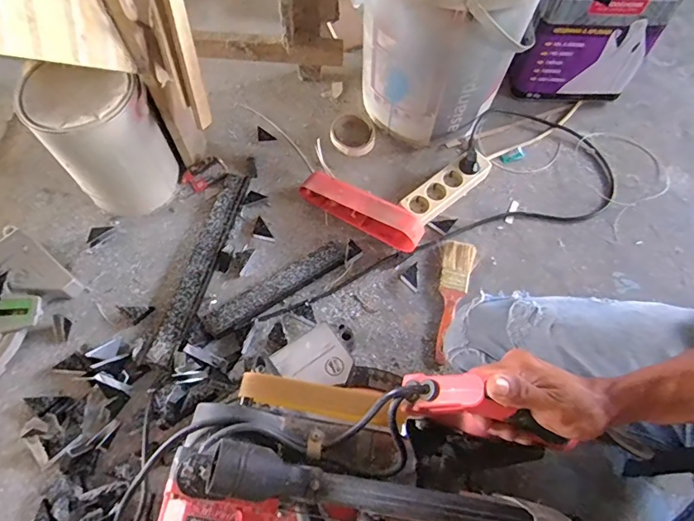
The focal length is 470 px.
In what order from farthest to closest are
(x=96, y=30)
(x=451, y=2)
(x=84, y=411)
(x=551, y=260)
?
(x=551, y=260) > (x=84, y=411) > (x=451, y=2) > (x=96, y=30)

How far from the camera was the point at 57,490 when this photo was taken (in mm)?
656

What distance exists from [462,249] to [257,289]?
364 mm

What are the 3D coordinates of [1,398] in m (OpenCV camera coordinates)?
(-0.534, 0.212, 0.722)

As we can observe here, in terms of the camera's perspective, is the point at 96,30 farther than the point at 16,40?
Yes

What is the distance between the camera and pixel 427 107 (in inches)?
32.86

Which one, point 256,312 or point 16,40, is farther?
point 256,312

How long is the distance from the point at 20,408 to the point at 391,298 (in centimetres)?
60.2

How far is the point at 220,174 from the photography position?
897 millimetres

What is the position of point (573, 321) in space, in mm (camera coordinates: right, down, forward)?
(275, 74, 568)

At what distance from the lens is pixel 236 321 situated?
75.9cm

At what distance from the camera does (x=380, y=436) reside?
48.8cm

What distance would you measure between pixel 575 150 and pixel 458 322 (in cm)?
51.8

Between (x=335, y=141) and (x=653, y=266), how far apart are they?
2.048ft

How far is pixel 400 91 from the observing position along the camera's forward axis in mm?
835

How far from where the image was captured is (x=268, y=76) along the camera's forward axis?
3.285ft

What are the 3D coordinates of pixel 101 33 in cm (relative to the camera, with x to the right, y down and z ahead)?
(-30.7, -28.3, 58.3)

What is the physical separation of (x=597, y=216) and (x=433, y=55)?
43.4 cm

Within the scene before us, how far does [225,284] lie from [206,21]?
642 mm

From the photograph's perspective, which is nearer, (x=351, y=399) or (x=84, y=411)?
(x=351, y=399)

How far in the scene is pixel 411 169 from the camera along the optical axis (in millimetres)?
920

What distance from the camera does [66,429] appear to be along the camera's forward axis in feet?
2.27

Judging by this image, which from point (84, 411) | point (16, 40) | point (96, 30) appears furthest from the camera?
point (84, 411)
